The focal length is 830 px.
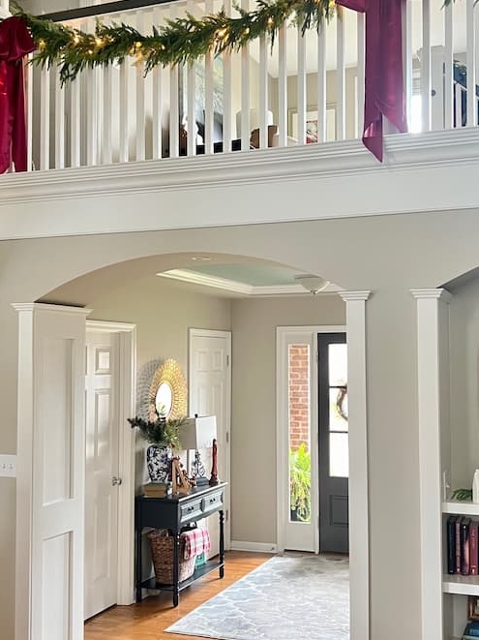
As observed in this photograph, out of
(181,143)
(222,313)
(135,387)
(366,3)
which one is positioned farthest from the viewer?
(222,313)

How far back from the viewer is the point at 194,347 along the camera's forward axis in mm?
7196

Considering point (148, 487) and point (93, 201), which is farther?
point (148, 487)

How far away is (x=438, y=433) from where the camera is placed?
11.5 feet

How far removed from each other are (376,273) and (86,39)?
1886 mm

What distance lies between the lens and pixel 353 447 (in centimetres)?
364

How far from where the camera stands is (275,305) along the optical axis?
786 cm

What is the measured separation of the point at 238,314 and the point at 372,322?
436 centimetres

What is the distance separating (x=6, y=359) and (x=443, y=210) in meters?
2.32

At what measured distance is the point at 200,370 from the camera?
24.0 feet

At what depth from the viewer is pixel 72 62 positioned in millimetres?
4184

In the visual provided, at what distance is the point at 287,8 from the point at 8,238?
1832 millimetres

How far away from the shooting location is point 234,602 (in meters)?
5.99

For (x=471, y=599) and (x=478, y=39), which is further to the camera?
(x=478, y=39)

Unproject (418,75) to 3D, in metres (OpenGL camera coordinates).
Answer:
(1.46, 2.00, -6.82)

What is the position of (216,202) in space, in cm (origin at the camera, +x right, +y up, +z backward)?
(-11, 55, -393)

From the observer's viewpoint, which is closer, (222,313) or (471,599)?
(471,599)

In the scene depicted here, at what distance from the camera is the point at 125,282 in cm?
456

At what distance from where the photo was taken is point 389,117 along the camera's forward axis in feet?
11.5

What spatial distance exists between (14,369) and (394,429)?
198 centimetres

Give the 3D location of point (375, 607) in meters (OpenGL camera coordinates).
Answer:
(0.58, -1.23, -3.58)

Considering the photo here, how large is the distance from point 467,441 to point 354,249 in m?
1.00

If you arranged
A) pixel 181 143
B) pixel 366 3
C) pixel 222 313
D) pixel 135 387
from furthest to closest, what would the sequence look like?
pixel 222 313
pixel 135 387
pixel 181 143
pixel 366 3
